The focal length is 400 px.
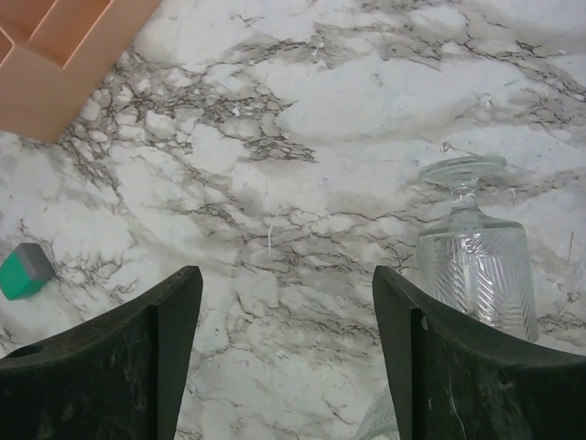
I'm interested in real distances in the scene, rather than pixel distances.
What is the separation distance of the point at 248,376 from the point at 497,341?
29.4cm

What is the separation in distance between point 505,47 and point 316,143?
0.530 ft

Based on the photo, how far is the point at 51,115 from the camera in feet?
1.343

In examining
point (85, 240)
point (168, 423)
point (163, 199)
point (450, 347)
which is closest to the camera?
point (450, 347)

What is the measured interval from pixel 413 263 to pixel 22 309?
0.410 metres

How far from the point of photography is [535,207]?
0.279 meters

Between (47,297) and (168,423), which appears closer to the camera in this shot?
(168,423)

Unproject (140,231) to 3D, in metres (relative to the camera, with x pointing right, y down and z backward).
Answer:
(-0.148, 0.011, -0.388)

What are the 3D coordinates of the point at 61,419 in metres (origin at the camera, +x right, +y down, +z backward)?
(-0.037, 0.032, -0.063)

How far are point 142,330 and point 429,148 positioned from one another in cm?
26.9

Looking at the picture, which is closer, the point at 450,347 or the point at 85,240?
the point at 450,347

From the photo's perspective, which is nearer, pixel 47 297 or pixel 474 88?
pixel 474 88

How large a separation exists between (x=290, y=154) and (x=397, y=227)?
110 millimetres

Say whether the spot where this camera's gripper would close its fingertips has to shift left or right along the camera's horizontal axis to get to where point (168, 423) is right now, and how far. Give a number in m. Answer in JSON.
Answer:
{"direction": "left", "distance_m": 0.033}

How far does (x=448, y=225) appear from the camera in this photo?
0.259 meters

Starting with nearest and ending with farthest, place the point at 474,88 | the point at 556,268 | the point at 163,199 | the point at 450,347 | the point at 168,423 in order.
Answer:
the point at 450,347, the point at 168,423, the point at 556,268, the point at 474,88, the point at 163,199

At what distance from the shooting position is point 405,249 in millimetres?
306

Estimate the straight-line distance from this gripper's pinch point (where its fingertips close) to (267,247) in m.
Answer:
0.195

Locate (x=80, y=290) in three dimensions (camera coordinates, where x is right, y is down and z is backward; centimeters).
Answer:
(-21.7, 7.1, -40.7)

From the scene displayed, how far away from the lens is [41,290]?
42.4 centimetres

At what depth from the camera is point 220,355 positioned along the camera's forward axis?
34.9 cm

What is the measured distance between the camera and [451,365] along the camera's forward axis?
7.0 centimetres

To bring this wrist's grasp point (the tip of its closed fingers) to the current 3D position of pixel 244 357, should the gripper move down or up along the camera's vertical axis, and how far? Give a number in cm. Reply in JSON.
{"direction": "down", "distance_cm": 9.8}

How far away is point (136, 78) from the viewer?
407mm

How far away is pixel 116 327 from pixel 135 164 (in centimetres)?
34.0

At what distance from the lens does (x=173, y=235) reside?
0.375m

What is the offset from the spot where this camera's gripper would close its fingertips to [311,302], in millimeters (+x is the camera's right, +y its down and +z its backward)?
(17, 47, -177)
